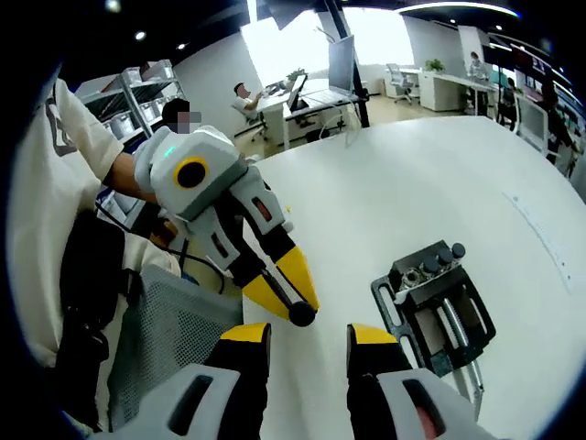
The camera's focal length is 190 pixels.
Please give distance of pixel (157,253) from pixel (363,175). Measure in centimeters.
41.7
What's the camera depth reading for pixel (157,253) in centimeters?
22.6
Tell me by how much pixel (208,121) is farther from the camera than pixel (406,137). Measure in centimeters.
306.7
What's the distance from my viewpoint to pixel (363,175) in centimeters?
40.0
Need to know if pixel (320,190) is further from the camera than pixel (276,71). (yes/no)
no
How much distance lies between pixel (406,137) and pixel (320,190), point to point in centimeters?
34.6
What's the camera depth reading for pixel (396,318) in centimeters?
19.8
